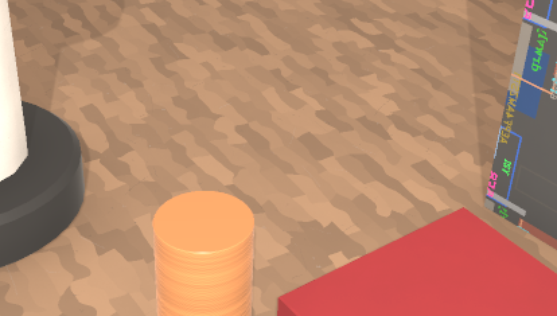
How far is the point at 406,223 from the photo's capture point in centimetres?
54.8

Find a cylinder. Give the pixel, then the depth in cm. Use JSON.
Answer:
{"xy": [203, 287], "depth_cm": 39.8}

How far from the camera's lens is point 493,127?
0.644 meters

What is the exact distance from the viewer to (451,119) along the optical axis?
65.1cm

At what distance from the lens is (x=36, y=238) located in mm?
508

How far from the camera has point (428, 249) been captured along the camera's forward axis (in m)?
0.447
